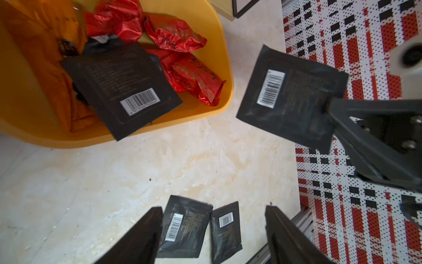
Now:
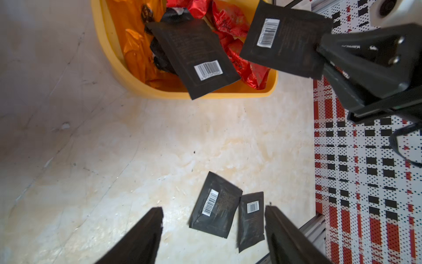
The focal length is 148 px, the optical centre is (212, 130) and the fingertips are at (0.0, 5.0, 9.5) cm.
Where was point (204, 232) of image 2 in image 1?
[170, 258]
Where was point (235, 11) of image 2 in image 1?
[177, 25]
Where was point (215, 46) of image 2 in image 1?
[150, 71]
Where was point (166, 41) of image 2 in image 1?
[85, 79]
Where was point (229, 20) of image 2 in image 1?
[171, 36]
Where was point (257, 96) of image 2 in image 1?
[212, 114]
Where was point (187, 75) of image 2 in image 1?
[110, 114]
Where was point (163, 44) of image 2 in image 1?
[79, 84]
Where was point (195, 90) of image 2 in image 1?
[120, 130]
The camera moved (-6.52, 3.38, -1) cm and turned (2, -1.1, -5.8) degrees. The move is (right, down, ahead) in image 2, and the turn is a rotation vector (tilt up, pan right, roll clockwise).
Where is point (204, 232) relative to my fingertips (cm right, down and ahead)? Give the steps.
In image 1: (170, 258)
Lens distortion: small
With the camera's turn undone = (170, 258) rotated by (-2, 1.1, 5.8) degrees = (159, 262)
Shift in x = 159 - 204 = -45 px
Pixels from centre = 159 - 212 = -53 px
Depth = (focal length · move right - pixels from centre · move ahead) / shift = (148 · (-6.52) - (-53) · (-1)) / (-45) = (-964.96 - 53) / (-45) = -1017.96 / (-45) = 22.6 cm
Right of the camera ≈ -1.3 cm
Down from the camera ≈ 14.5 cm
From the fingertips = (right, down, depth) - fingertips = (-1.3, 14.5, 22.6) - (0.0, 5.0, 9.5) = (-1.3, 9.5, 13.1) cm
Between the fingers? no
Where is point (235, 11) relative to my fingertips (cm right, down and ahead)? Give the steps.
In image 1: (177, 25)
Lens distortion: small
With the camera's turn undone = (177, 25) rotated by (-2, 1.1, 5.8) degrees = (191, 30)
Shift in x = 191 - 235 = -44 px
Pixels from centre = 191 - 212 = -21 px
Depth = (focal length · move right - pixels from centre · move ahead) / shift = (148 · (-6.52) - (-21) · (-1)) / (-44) = (-964.96 - 21) / (-44) = -985.96 / (-44) = 22.4 cm
Right of the camera ≈ 3.4 cm
Down from the camera ≈ -16.9 cm
From the fingertips = (right, down, depth) - fingertips = (3.4, -16.9, 22.4) - (0.0, 5.0, 9.5) = (3.4, -21.9, 12.9) cm
Between the fingers? no
